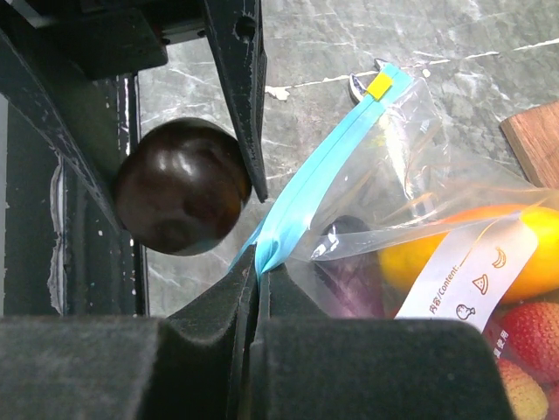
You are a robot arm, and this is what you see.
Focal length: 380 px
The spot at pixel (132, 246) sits 31.3 cm from the camera.
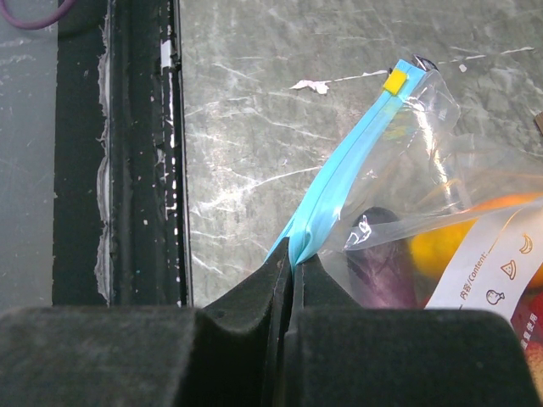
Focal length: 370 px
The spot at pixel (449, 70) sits 30.5 cm from the camera.
